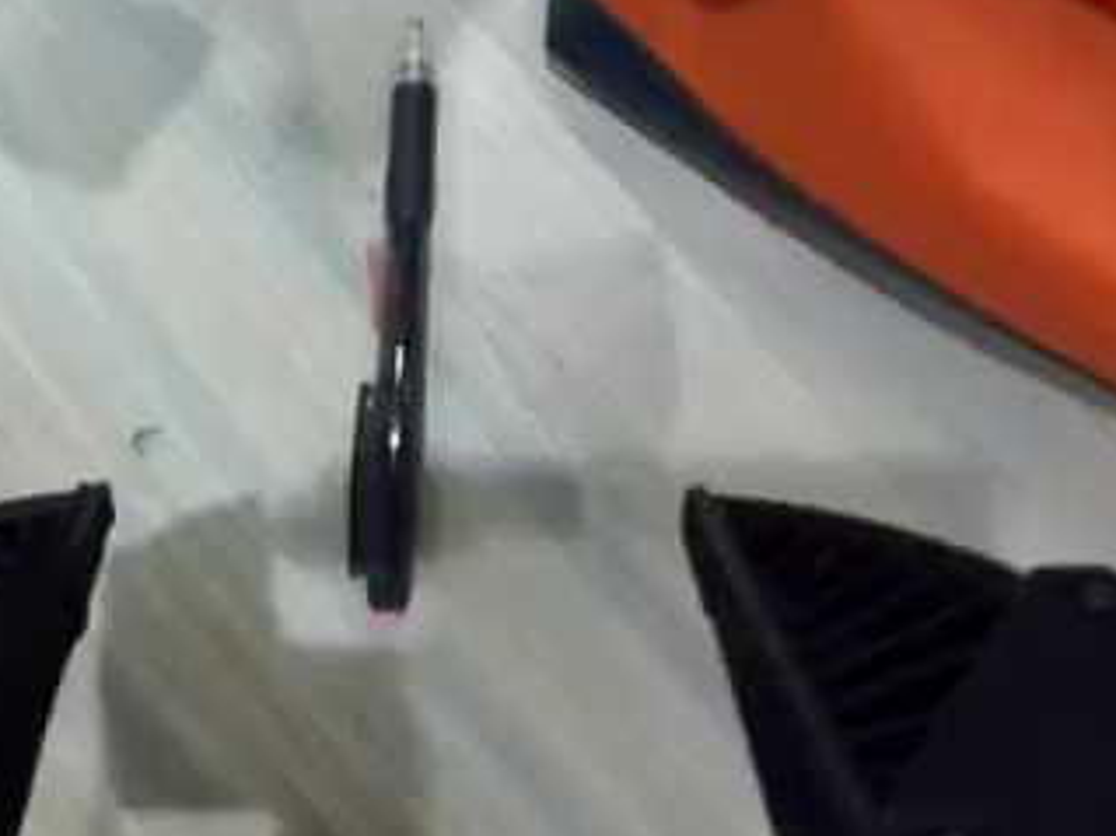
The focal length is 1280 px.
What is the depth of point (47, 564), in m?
0.17
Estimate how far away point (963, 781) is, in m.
0.12
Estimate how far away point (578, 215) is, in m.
0.31
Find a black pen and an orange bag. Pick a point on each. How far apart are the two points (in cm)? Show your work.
Black pen: pixel (393, 348), depth ≈ 31.1 cm
Orange bag: pixel (998, 124), depth ≈ 24.6 cm
Gap in the image plane ≈ 12.2 cm
Depth gap = 31.1 − 24.6 = 6.5 cm
Distance = √(gap in the image plane² + depth gap²) = √(12.2² + 6.5²) = 13.8 cm
